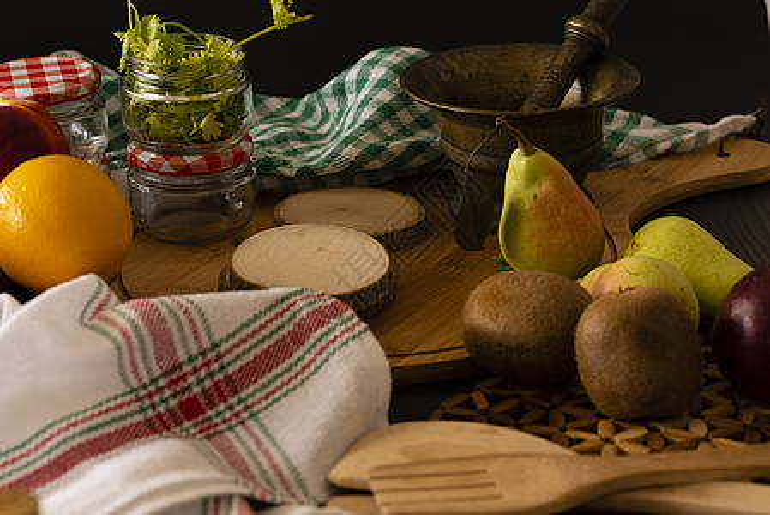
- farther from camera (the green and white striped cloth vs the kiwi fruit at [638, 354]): the green and white striped cloth
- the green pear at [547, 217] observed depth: 87 centimeters
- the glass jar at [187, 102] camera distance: 92 centimeters
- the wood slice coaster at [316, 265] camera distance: 89 centimeters
